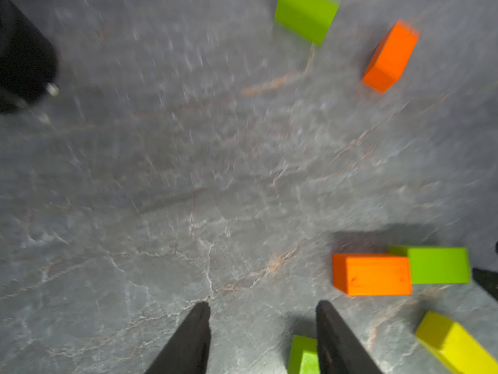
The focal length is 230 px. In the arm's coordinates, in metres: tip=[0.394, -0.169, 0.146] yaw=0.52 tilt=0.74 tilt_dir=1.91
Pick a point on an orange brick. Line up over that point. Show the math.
Orange brick: at (367, 275)
Spot straight below the gripper: (237, 279)
Error right in the image ≈ 0.108 m
Error up in the image ≈ 0.005 m
Image right, in the arm's axes = (cos(yaw), sin(yaw)) = (cos(0.52), sin(0.52)) = (0.868, 0.497)
Image up, in the arm's axes = (-sin(yaw), cos(yaw)) = (-0.497, 0.868)
Move = error right × image right + error up × image up = 0.108 × (0.868, 0.497) + 0.005 × (-0.497, 0.868) = (0.091, 0.058) m
Target = tip + move = (0.394, -0.169) + (0.091, 0.058) = (0.485, -0.111) m
Length of the move = √(0.091² + 0.058²) = 0.108 m
Lined up before the move (within 0.02 m)? 0.108 ≥ 0.02, so no
